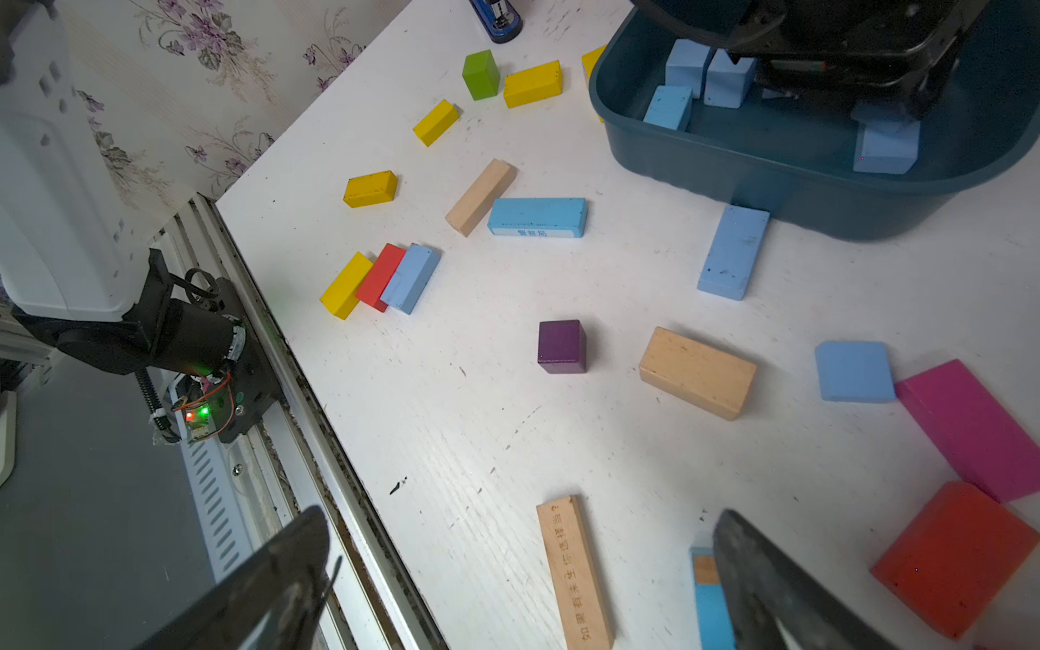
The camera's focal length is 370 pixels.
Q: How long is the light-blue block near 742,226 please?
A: ~63 millimetres
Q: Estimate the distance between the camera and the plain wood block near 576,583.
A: ~214 millimetres
